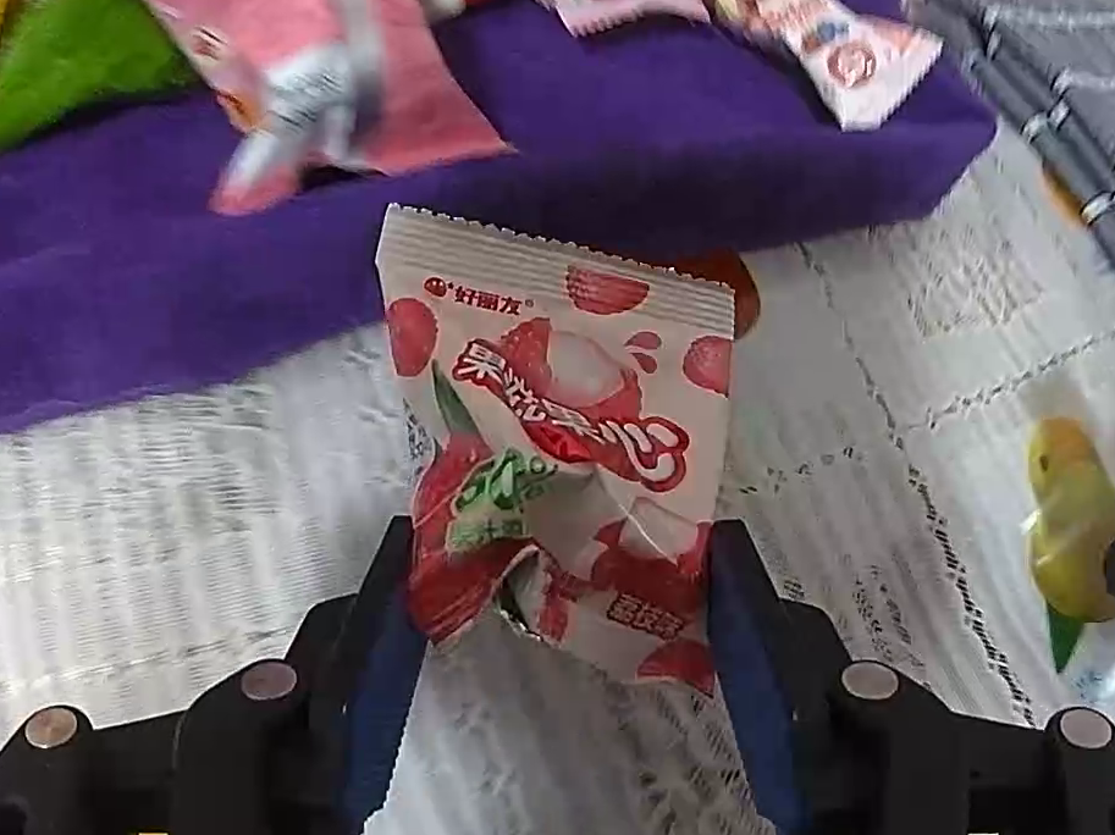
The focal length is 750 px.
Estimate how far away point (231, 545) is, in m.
0.137
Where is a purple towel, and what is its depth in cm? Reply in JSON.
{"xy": [18, 289], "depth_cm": 11.5}
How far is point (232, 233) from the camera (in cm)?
13.0
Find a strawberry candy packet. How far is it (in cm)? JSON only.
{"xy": [562, 377], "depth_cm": 11.9}
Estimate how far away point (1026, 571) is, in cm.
17.0
